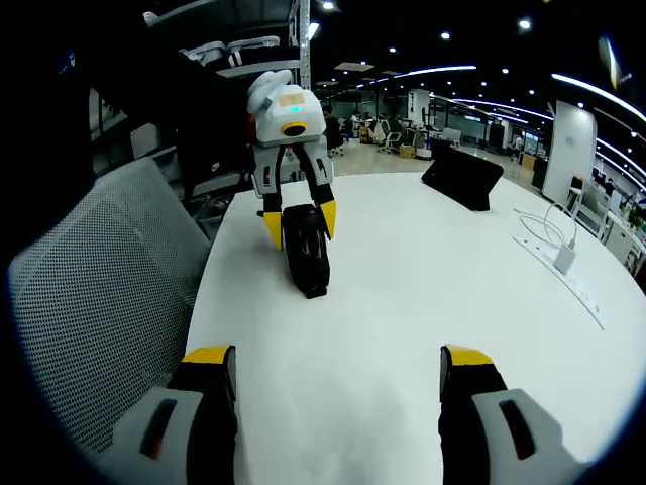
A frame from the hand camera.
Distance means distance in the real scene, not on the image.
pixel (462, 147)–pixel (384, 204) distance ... 604.3 centimetres.
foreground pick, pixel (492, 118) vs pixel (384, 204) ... Pixel (384, 204).
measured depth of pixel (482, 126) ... 444.2 centimetres.
